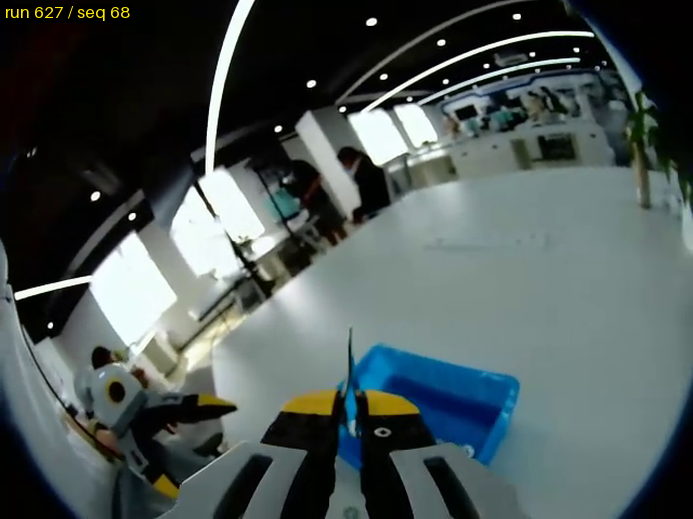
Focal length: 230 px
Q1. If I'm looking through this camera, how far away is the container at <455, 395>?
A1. The camera is separated from the container at <455, 395> by 19.7cm.

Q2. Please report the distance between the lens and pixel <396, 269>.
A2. From the viewpoint of this photo, pixel <396, 269> is 51.1cm away.

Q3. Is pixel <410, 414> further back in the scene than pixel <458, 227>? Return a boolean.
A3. false

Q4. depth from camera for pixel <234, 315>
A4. The estimated depth of pixel <234, 315> from the camera is 350.3cm.

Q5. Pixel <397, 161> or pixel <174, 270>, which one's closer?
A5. For pixel <174, 270> versus pixel <397, 161>, closer to the camera is pixel <397, 161>.

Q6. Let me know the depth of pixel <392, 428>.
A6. The camera is separated from pixel <392, 428> by 6.7cm.

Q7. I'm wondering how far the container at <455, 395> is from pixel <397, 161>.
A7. The distance of pixel <397, 161> from the container at <455, 395> is about 189.4cm.

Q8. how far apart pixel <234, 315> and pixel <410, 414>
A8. The actual distance between pixel <234, 315> and pixel <410, 414> is close to 398.8cm.

